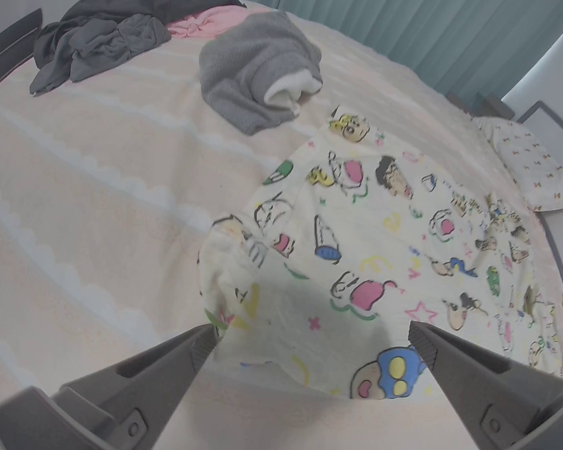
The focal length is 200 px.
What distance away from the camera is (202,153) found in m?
0.167

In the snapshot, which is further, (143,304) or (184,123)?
(184,123)

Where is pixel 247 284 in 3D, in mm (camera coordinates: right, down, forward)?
(-18, 29, 100)

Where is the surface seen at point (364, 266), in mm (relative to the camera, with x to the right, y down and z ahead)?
(60, 30, 139)

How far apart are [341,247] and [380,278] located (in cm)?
3.8

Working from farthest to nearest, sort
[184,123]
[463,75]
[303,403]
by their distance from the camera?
[463,75] > [184,123] > [303,403]

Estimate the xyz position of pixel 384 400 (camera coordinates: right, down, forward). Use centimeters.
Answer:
(6.6, 12.2, 10.0)

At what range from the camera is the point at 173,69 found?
226mm

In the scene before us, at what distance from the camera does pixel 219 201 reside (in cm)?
15.0

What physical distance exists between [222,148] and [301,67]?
5.05 inches

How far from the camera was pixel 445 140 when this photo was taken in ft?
1.181

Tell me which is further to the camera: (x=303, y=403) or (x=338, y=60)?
(x=338, y=60)

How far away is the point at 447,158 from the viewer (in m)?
0.311

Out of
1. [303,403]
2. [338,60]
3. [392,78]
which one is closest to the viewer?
[303,403]

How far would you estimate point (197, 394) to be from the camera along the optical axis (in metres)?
0.086

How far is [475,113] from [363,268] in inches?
69.02

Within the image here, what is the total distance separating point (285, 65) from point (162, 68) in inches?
7.48

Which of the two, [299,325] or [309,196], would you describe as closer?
[299,325]

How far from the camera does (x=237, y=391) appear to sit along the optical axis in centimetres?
9.2

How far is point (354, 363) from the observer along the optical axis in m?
0.094

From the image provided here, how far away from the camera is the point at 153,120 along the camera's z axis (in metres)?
0.173

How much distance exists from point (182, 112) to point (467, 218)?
1.310ft

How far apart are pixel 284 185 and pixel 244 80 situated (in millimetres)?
120
